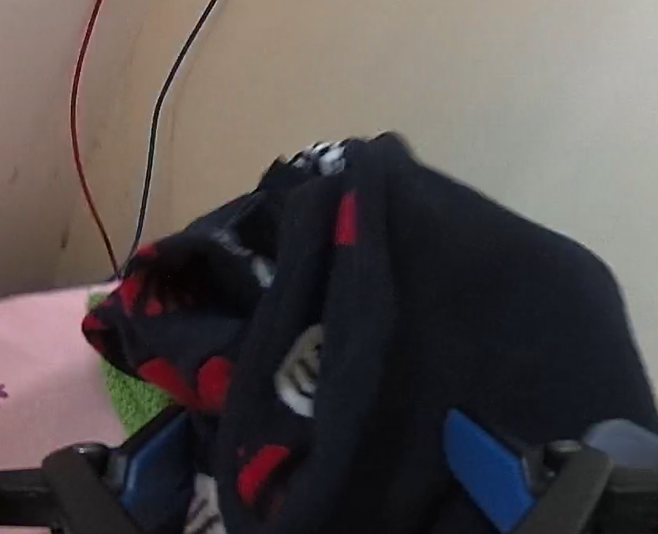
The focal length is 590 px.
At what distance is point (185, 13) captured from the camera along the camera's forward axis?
0.391m

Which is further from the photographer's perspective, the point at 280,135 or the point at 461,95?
the point at 280,135

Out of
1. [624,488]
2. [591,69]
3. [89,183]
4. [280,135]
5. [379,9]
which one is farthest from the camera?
[89,183]

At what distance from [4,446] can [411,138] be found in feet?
0.925

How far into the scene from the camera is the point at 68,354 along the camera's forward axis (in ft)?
0.791

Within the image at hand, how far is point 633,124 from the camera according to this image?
0.299 m

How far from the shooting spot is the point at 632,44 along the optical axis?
0.292 meters

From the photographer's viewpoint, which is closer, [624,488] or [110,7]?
[624,488]

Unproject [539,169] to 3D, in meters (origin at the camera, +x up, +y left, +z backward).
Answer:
(0.057, -0.123, -0.328)

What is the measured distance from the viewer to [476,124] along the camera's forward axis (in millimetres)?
339

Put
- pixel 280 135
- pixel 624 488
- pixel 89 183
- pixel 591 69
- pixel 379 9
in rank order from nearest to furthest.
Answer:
pixel 624 488
pixel 591 69
pixel 379 9
pixel 280 135
pixel 89 183

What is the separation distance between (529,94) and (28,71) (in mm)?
312

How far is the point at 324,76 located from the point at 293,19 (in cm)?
4.8

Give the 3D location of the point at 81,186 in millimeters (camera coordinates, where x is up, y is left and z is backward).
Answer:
(65, 197, -439)

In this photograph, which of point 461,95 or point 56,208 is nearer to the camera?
point 461,95

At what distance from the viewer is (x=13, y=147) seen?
0.357 m

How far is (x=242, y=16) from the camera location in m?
0.388

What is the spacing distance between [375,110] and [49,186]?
0.247 meters

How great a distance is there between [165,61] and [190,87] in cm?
2.8

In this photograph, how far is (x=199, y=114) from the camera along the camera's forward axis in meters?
0.417

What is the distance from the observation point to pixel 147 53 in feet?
1.331

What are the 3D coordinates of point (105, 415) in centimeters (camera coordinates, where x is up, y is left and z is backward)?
(-6.1, 9.2, -22.5)

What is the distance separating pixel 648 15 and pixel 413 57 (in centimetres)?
14.9
